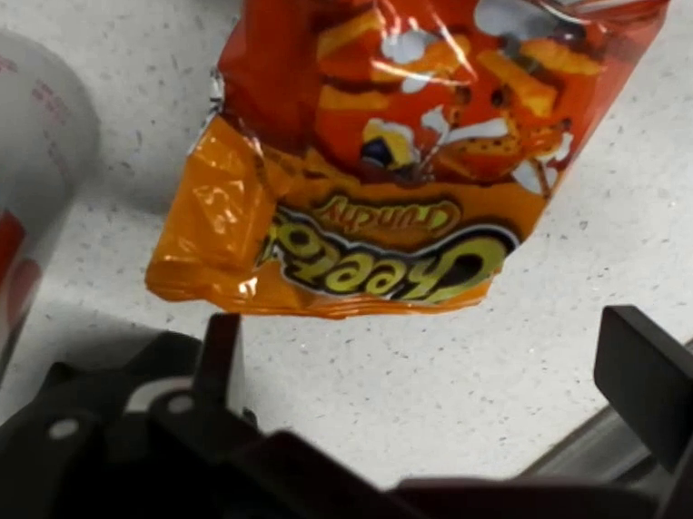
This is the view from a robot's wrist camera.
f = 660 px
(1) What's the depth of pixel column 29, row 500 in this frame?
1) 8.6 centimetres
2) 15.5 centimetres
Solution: 1)
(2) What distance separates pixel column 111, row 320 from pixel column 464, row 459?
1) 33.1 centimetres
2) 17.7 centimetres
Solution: 2)
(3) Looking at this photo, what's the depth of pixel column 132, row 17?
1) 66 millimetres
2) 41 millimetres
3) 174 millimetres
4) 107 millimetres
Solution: 3)
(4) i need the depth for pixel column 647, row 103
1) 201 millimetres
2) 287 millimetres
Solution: 1)
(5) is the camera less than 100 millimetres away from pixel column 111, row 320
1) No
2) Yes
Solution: 1)
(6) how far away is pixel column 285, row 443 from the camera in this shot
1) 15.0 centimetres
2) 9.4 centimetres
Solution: 2)
